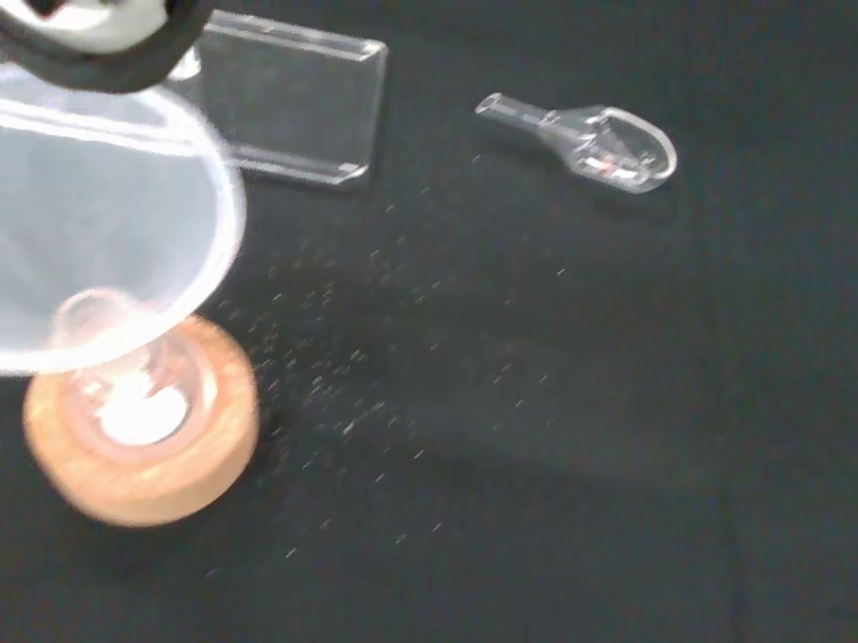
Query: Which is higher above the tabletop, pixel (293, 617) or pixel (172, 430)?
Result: Pixel (172, 430).
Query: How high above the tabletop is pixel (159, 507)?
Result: 1.7 centimetres.
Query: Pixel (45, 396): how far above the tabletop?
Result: 3.1 centimetres.
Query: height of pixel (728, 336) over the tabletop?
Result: 0.0 centimetres.
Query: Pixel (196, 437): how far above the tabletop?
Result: 3.0 centimetres.
